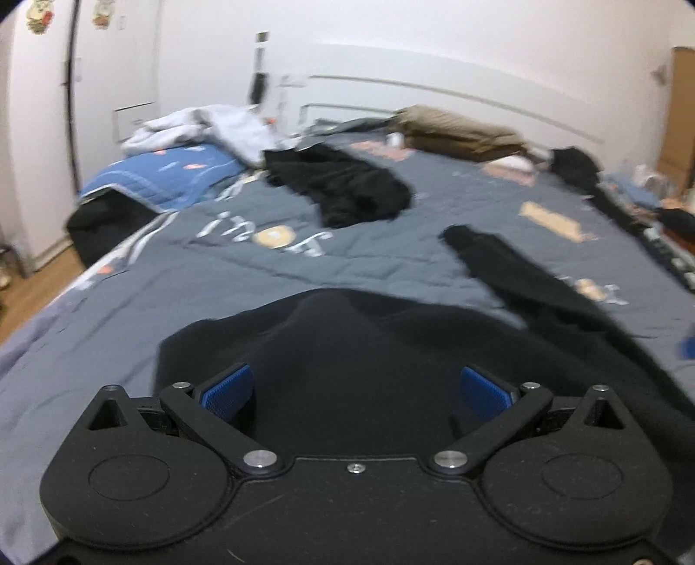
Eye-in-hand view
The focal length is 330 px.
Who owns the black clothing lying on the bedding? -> I can't tell from the photo.
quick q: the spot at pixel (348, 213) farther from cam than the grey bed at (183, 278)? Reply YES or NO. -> YES
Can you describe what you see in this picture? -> Beyond my black gripper with blue pads, I see a bed with a grey patterned cover and a white headboard, with black garments and other folded or crumpled fabrics scattered on it and white cabinet doors at the left.
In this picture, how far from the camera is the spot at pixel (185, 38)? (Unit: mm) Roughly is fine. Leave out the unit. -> 1342
